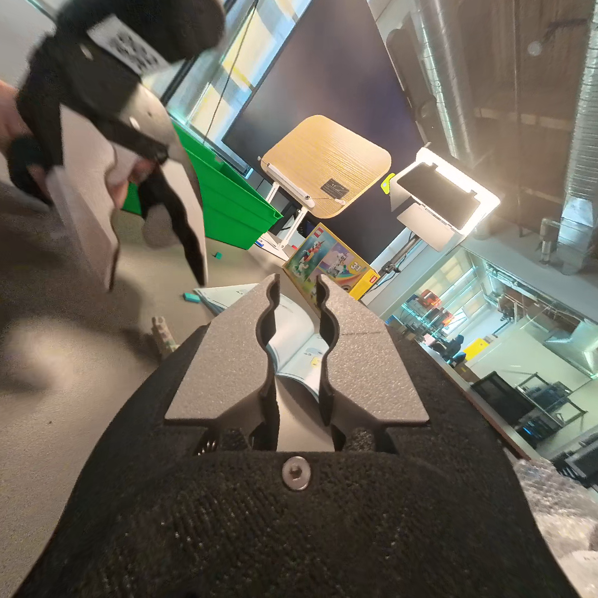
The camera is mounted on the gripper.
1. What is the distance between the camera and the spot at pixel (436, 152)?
The camera is 0.55 meters from the spot at pixel (436, 152).
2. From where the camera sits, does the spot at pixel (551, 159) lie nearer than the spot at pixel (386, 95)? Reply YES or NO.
NO
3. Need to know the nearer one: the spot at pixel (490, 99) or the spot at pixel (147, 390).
The spot at pixel (147, 390) sits closer.
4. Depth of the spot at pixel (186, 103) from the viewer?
Around 2.31 meters.
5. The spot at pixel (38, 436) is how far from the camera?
Close to 0.11 meters.
